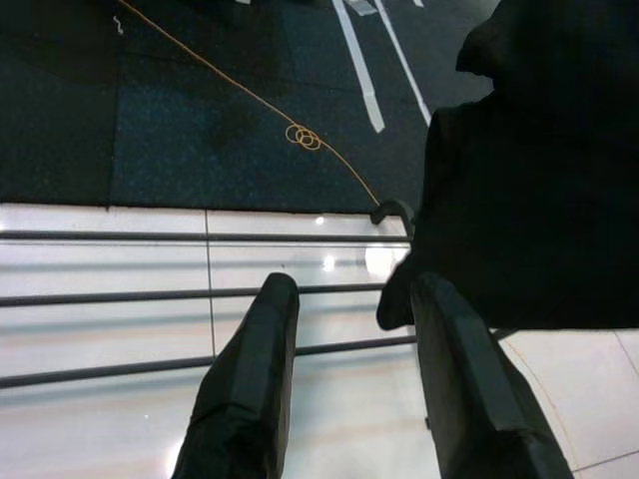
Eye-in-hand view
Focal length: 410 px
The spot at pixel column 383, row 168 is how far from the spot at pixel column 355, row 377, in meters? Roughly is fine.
Around 0.57 meters.
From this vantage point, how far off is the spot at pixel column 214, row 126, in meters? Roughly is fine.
Its depth is about 0.96 meters.
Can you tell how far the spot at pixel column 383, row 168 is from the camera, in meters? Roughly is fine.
Looks like 1.10 meters.
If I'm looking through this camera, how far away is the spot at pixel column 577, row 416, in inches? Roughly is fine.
I'd estimate 37 inches.
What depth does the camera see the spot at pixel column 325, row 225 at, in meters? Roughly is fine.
About 0.95 meters from the camera.
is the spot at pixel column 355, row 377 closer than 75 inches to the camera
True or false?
True
